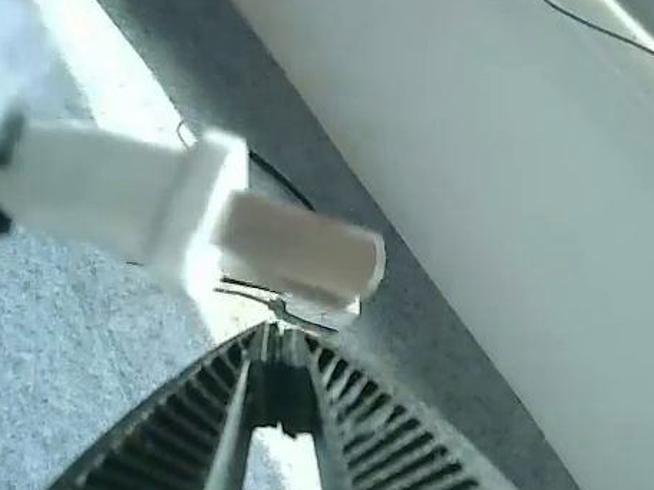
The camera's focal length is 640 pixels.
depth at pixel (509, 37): 46 cm
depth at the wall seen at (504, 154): 49 cm
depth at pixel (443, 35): 50 cm
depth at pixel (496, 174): 50 cm
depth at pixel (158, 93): 53 cm
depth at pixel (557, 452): 52 cm
